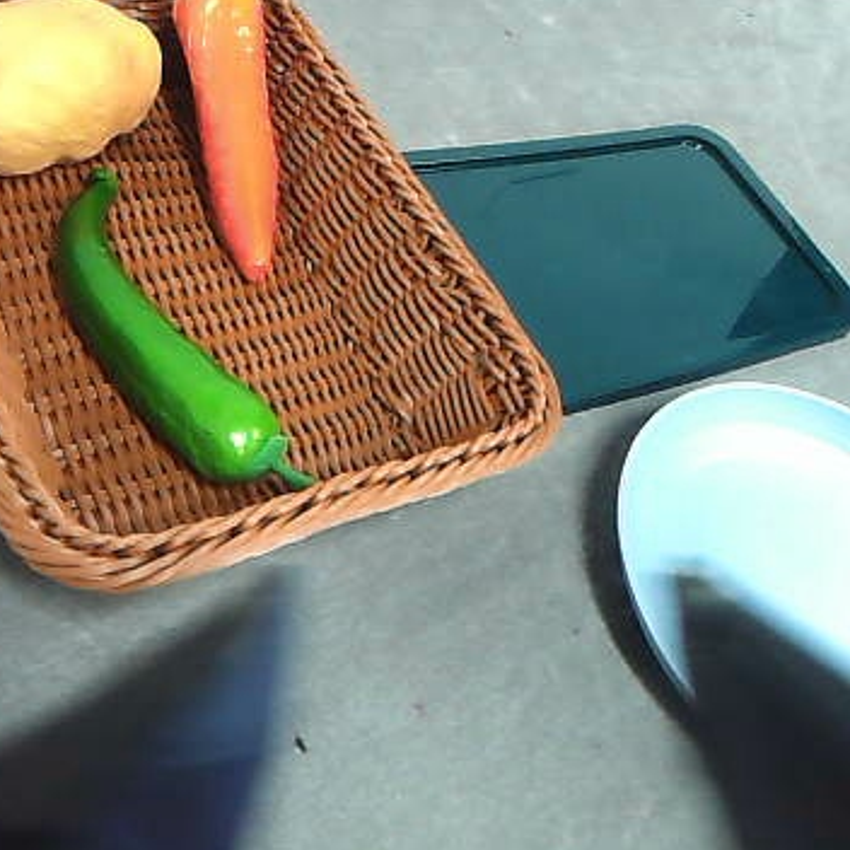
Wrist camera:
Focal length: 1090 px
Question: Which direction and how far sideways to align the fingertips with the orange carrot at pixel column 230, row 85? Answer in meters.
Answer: left: 0.107 m

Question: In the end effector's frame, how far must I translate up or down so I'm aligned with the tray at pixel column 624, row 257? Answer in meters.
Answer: down: 0.069 m

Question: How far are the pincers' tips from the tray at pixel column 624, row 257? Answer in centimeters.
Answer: 44.8 cm

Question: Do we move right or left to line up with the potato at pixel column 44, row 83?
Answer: left

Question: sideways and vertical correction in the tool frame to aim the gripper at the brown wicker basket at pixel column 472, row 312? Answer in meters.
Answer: left: 0.005 m, then down: 0.053 m

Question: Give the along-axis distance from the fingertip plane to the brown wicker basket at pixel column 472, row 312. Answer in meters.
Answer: 0.287 m

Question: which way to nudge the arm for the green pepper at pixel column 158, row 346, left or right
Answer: left

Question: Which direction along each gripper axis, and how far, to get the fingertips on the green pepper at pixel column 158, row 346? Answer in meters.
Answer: left: 0.114 m, then down: 0.052 m, then forward: 0.247 m

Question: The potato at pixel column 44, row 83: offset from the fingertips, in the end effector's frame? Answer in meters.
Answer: left: 0.167 m, then up: 0.030 m, then forward: 0.316 m

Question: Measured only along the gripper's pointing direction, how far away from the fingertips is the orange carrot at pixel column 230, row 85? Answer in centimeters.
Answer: 36.5 cm

